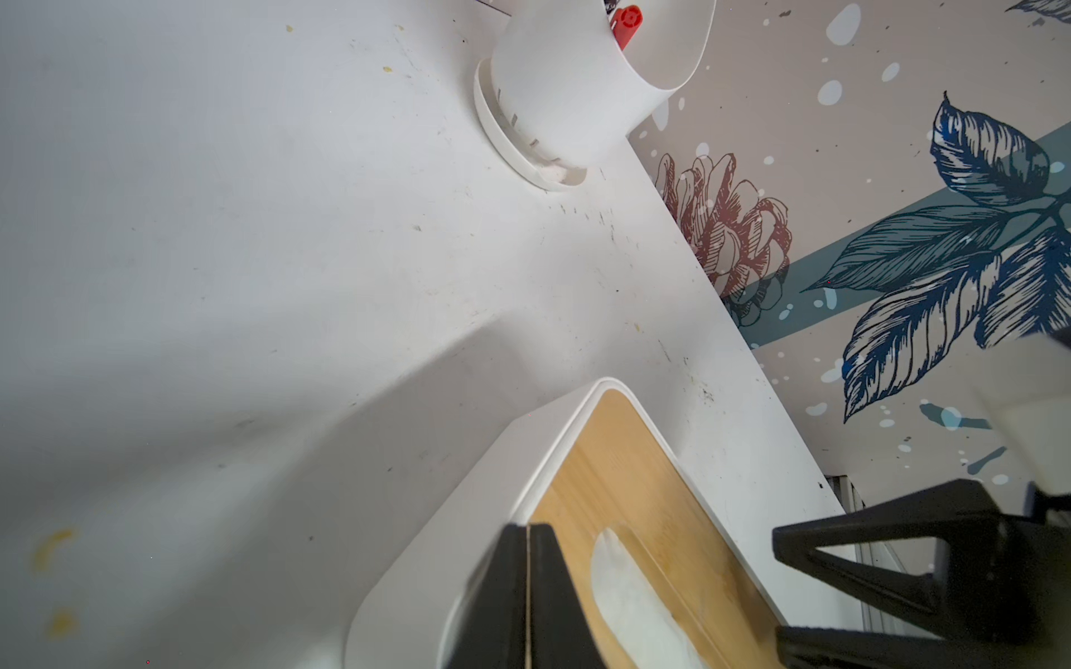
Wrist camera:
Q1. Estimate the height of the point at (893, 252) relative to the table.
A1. It's 17.2 centimeters up.

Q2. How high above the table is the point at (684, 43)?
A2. Its height is 12.5 centimeters.

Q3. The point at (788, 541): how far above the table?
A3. Its height is 7.2 centimeters.

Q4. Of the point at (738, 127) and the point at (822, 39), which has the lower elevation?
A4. The point at (738, 127) is lower.

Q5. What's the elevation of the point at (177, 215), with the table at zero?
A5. Its height is 0.0 centimeters.

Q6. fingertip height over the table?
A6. I'd estimate 6.9 centimeters.

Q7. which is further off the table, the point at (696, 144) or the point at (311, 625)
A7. The point at (696, 144) is higher.

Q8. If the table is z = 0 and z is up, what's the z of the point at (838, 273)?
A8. Its height is 11.7 centimeters.

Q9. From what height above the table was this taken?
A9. The camera is at 15.1 centimeters.

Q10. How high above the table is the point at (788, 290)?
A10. It's 6.0 centimeters up.

